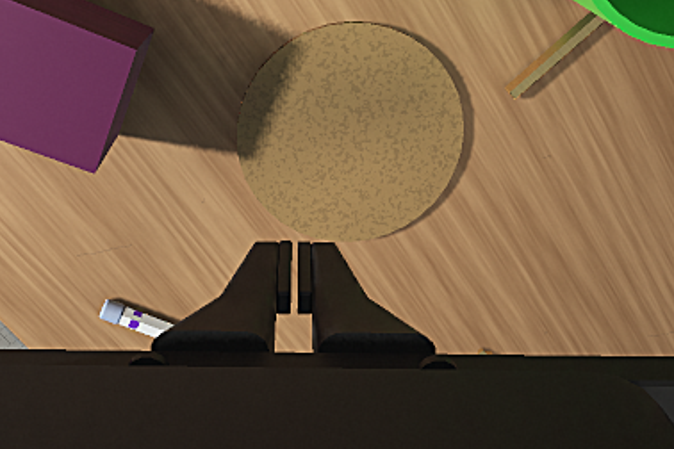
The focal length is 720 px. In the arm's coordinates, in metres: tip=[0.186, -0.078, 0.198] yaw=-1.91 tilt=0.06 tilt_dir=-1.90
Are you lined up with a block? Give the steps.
Block: at (54, 73)
Where the gripper would land: (274, 72)
Gap right in the picture ≈ -0.075 m
Gap up in the picture ≈ 0.008 m
Picture right, in the arm's axes = (cos(yaw), sin(yaw)) = (cos(-1.91), sin(-1.91)) = (-0.333, -0.943)
Picture up, in the arm's axes = (-sin(yaw), cos(yaw)) = (0.943, -0.333)
Move = gap right · picture right + gap up · picture up = -0.075 · (-0.333, -0.943) + 0.008 · (0.943, -0.333) = (0.033, 0.068) m
Goal = tip + move = (0.186, -0.078) + (0.033, 0.068) = (0.219, -0.010) m
Length of the move = √(0.033² + 0.068²) = 0.076 m
Lined up (within 0.02 m)? 0.076 ≥ 0.02, so no
